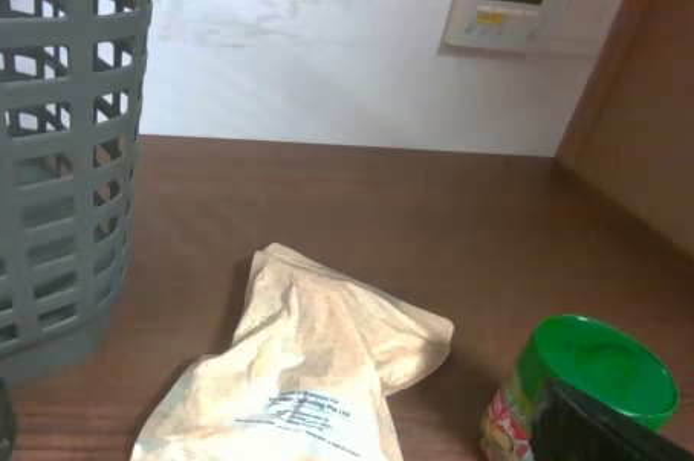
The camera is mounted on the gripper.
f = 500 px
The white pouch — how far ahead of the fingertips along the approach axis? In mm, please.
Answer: Roughly 113mm ahead of the tips.
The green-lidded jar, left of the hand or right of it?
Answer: That's right.
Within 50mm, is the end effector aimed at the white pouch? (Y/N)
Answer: N
